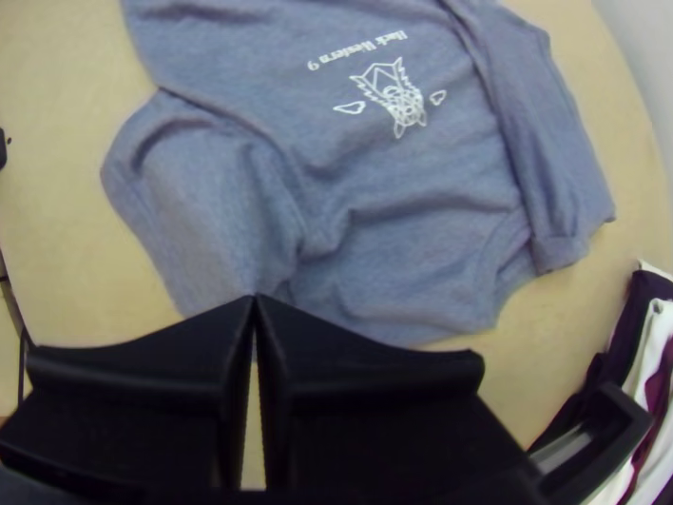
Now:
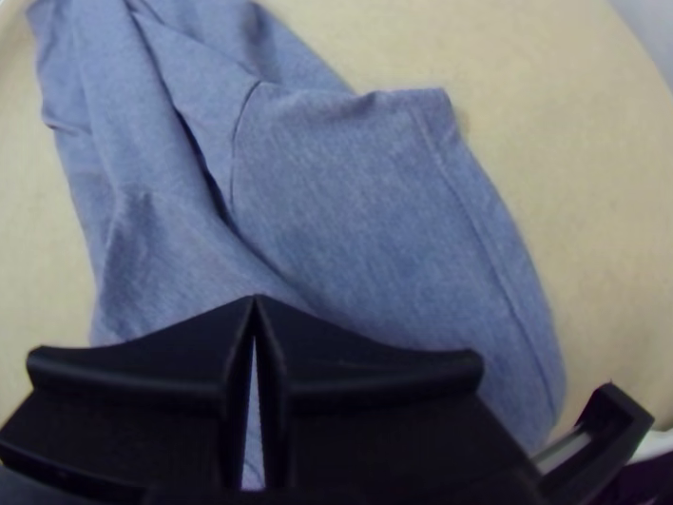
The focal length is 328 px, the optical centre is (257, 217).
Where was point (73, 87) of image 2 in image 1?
out of view
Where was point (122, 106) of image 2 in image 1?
out of view
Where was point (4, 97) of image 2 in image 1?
out of view
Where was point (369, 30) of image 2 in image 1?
out of view
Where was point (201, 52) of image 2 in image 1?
out of view
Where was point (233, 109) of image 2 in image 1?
out of view
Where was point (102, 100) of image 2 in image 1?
out of view
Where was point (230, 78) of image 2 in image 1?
out of view
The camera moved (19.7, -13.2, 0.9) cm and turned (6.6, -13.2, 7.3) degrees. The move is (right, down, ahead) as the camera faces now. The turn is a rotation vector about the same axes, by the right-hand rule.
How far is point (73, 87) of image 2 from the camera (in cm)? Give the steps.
Same point in image 1: out of view, so can't triangulate
Depth ≈ 20.4 cm
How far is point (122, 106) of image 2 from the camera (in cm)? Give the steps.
Same point in image 1: out of view, so can't triangulate
Depth ≈ 16.1 cm
